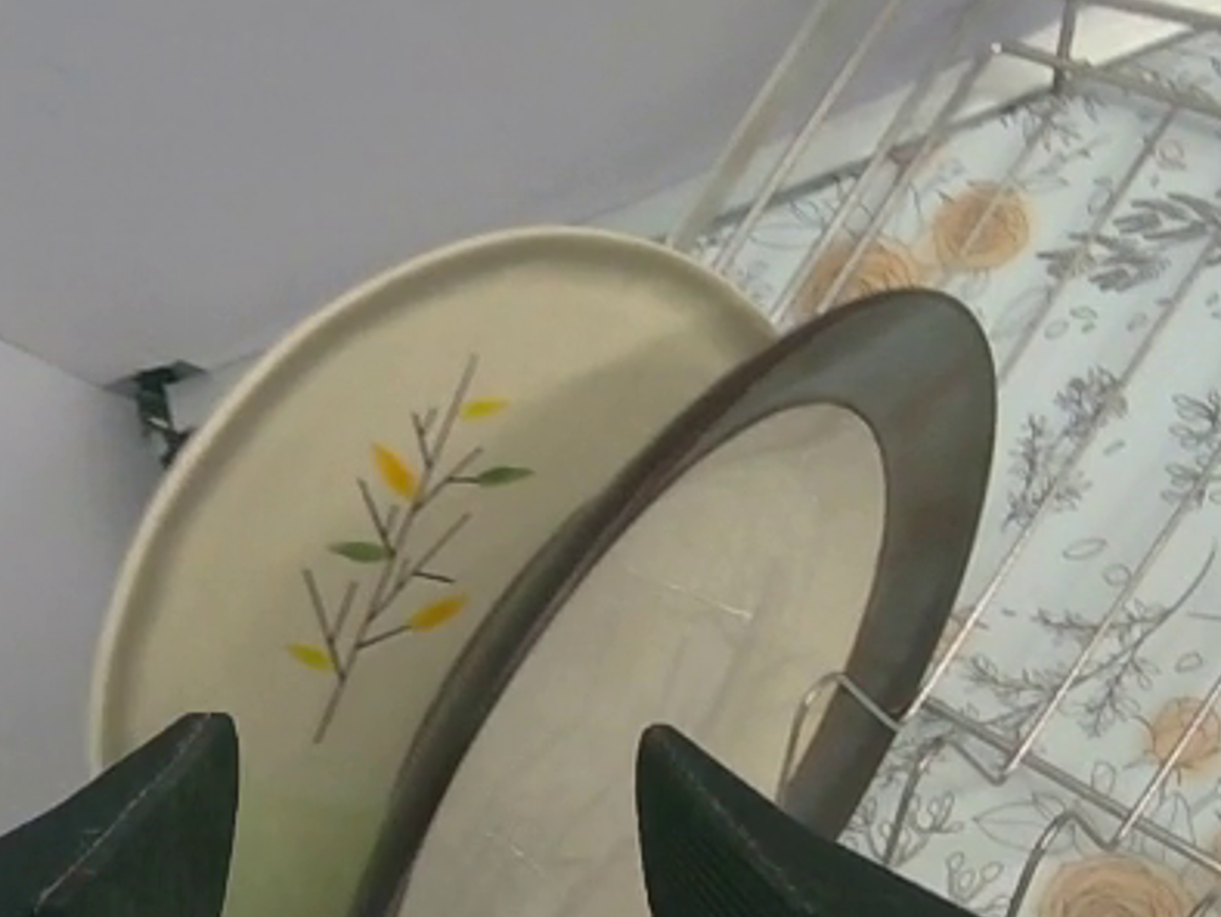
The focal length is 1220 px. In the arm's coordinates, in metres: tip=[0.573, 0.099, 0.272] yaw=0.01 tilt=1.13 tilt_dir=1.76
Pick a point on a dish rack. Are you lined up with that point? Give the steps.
Dish rack: at (1176, 735)
Where the gripper would land if it went straight down: (719, 823)
Gap right in the picture ≈ 0.127 m
Gap up in the picture ≈ 0.022 m
Picture right, in the arm's axes = (cos(yaw), sin(yaw)) = (cos(0.01), sin(0.01)) = (1.000, 0.010)
Picture up, in the arm's axes = (-sin(yaw), cos(yaw)) = (-0.010, 1.000)
Move = gap right * picture right + gap up * picture up = 0.127 * (1.000, 0.010) + 0.022 * (-0.010, 1.000) = (0.127, 0.023) m
Goal = tip + move = (0.573, 0.099) + (0.127, 0.023) = (0.700, 0.122) m
Distance to move = sqrt(0.127^2 + 0.023^2) = 0.129 m
Lined up (within 0.02 m)? 0.129 >= 0.02, so no
